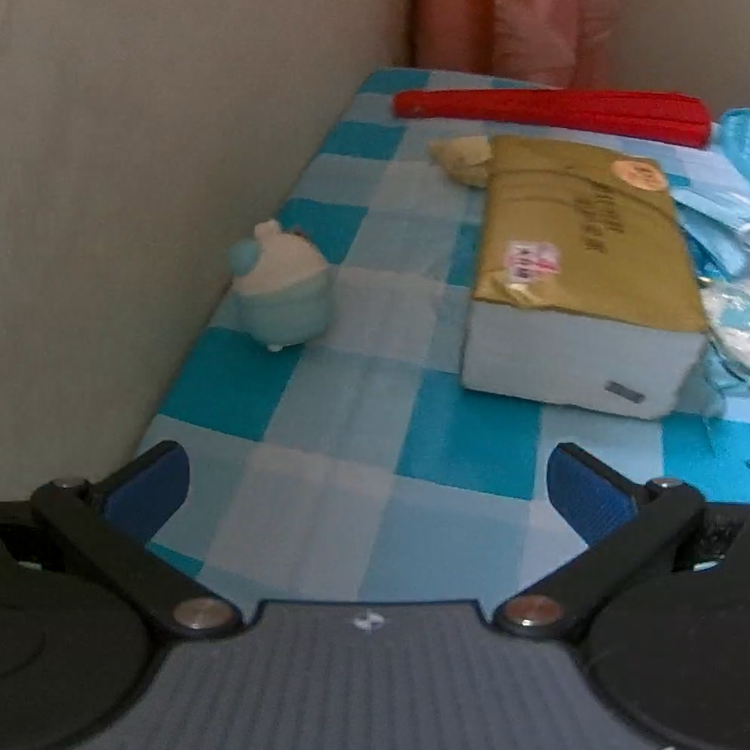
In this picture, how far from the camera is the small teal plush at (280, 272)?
0.235 m from the camera.

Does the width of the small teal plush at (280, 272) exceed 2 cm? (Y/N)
Y

